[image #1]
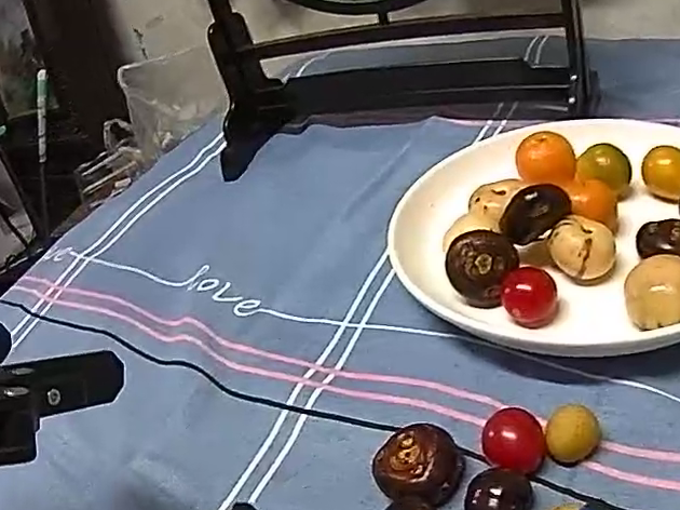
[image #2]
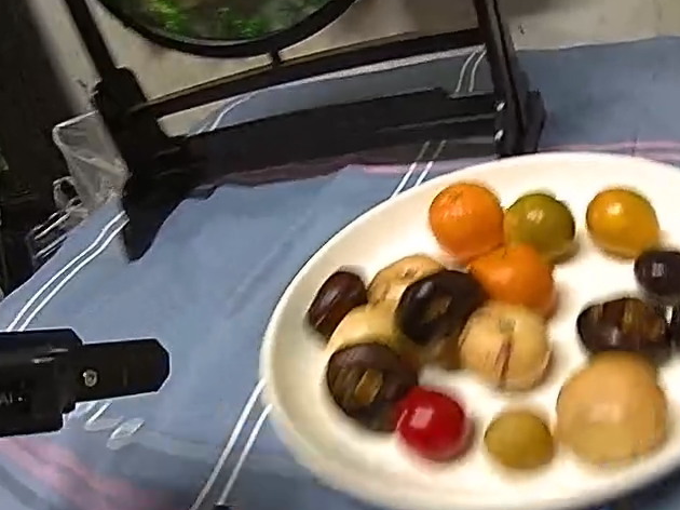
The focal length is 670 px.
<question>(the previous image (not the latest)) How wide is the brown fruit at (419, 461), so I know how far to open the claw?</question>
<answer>I'd estimate 41 mm.</answer>
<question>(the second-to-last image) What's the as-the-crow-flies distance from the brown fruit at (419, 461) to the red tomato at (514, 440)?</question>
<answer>roughly 45 mm</answer>
